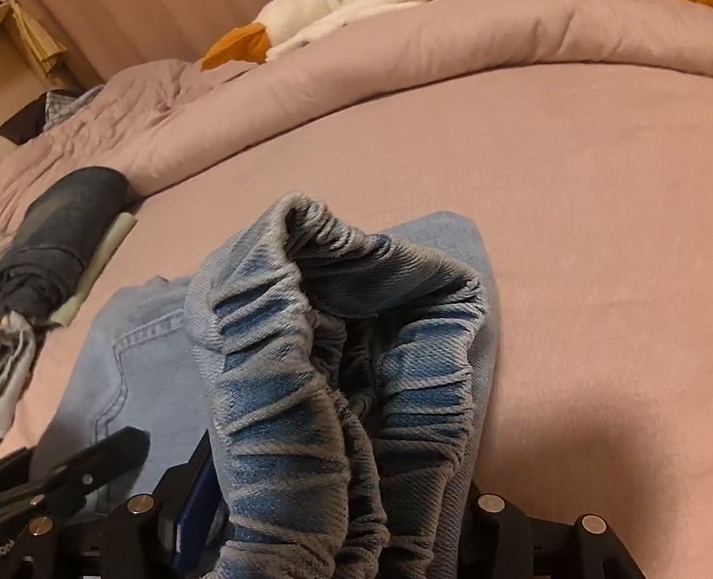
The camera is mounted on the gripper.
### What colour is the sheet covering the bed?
Pale pink

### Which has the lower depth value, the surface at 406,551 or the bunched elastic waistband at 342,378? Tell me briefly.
The surface at 406,551 is closer to the camera.

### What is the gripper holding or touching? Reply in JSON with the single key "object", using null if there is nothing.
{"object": "blue denim garment with a gathered waistband"}

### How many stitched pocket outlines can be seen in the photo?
There is one stitched pocket outline visible.

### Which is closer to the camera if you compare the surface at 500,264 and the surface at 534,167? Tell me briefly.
The surface at 500,264 is closer to the camera.

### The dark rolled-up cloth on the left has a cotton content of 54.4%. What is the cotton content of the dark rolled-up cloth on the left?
The dark rolled-up cloth has a cotton content of 54.4%.

